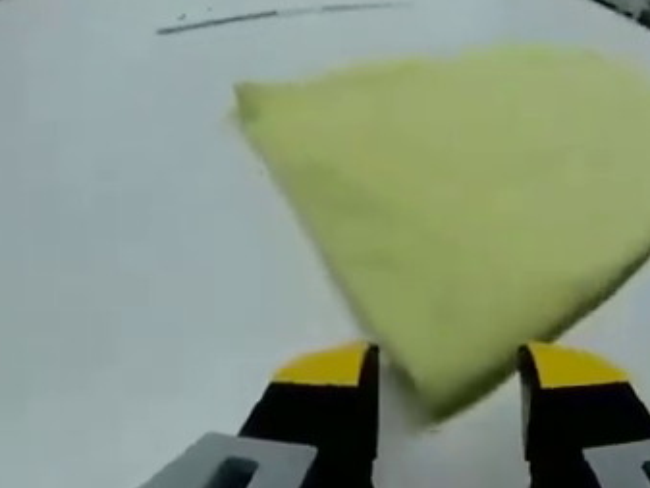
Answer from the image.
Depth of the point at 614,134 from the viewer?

The camera is 23.2 centimetres from the point at 614,134.

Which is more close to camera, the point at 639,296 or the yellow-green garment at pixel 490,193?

The nearer one is the point at 639,296.

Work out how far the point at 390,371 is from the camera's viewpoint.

It's about 13.6 centimetres away.

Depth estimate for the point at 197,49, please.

Its depth is about 32.1 centimetres.

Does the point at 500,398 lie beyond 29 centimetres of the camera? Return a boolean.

False

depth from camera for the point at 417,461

Looks like 11.4 centimetres.

